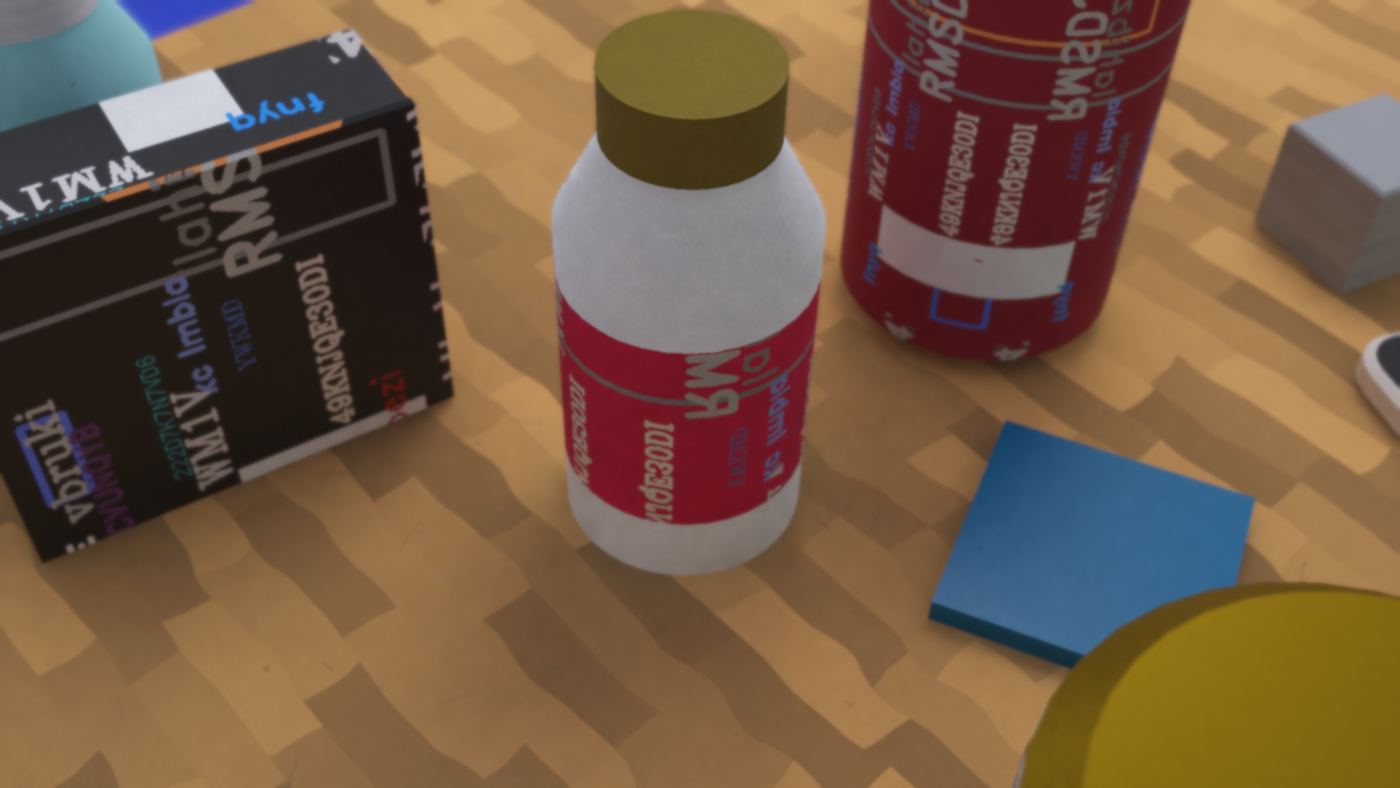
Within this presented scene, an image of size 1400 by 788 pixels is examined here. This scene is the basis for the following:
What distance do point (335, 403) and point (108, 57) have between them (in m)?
0.077

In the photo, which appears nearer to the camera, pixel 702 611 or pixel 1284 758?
pixel 1284 758

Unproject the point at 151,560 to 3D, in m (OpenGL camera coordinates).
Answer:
(-0.103, -0.031, -0.286)

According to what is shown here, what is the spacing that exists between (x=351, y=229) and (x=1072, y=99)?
13.2cm

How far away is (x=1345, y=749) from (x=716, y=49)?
155mm

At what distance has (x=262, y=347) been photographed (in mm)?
281

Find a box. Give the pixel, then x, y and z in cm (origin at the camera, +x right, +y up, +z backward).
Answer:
[210, 286], at (-8.6, 1.9, -26.6)

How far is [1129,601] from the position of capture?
278 mm

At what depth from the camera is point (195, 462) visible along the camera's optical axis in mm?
289

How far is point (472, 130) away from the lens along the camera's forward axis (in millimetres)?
384

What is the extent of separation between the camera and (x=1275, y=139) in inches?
15.31

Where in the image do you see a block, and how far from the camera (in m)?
(1339, 193), 0.337 m

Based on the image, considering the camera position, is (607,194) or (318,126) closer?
(607,194)

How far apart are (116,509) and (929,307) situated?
16.5 centimetres

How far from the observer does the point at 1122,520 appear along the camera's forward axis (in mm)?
292

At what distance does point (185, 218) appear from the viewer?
0.254m

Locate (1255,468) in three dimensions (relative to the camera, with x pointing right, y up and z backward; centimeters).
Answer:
(11.3, -1.5, -30.9)

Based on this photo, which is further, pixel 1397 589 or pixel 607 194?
pixel 1397 589

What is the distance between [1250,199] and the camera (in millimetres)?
371
